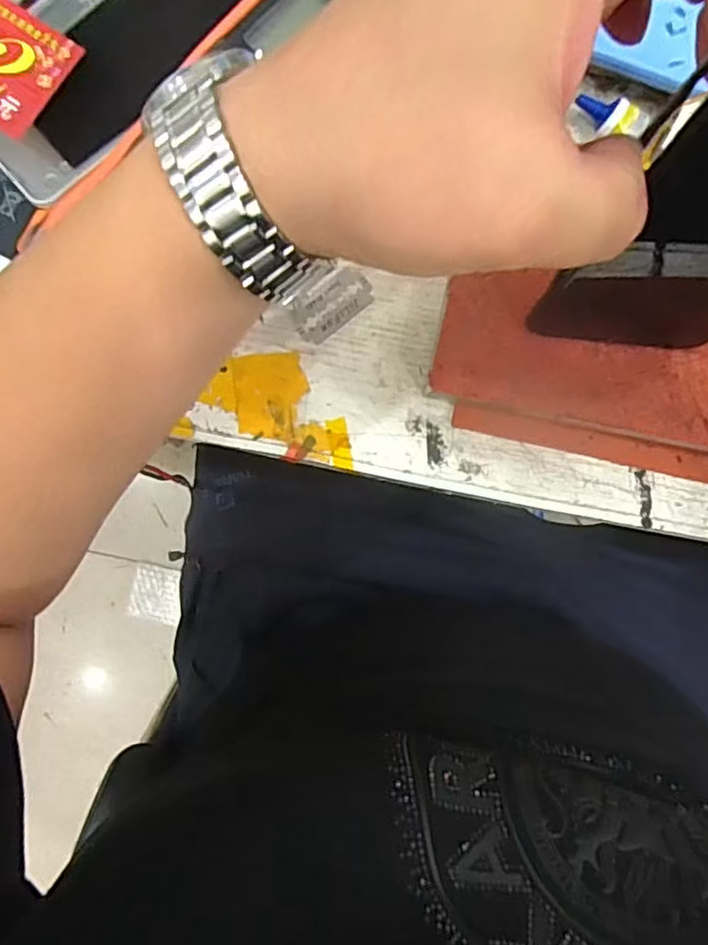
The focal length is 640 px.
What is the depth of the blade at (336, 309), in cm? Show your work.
Endpoints: (296, 332), (363, 272)
Real span ≈ 4.4 cm
Span in pixels = √((363 − 296)² + (332 − 272)²) = 90 px
Depth = focal length × real span / span in pixels = 640 × 4.4 / 90 = 31.3 cm
